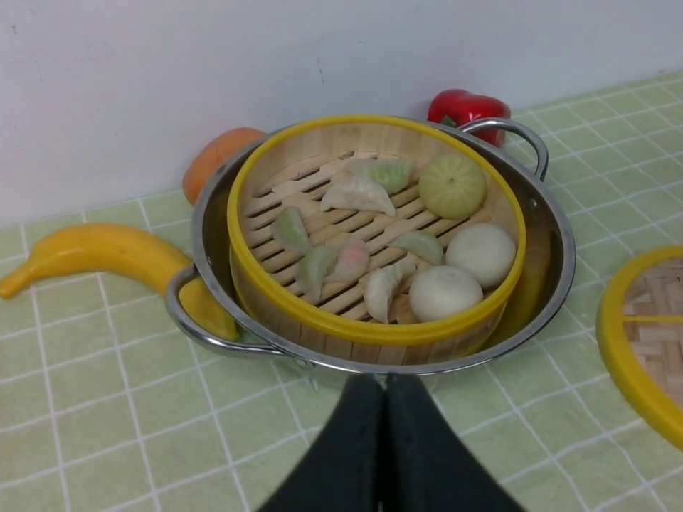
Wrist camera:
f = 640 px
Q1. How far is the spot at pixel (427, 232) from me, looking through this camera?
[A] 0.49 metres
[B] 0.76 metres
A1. [A] 0.49 metres

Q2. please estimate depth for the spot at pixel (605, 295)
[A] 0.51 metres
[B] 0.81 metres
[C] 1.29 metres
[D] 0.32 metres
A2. [A] 0.51 metres

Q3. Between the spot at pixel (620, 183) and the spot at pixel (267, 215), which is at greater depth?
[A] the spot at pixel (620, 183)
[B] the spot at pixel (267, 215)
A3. [A] the spot at pixel (620, 183)

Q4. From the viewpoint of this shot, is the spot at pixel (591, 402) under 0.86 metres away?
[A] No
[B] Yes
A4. [B] Yes

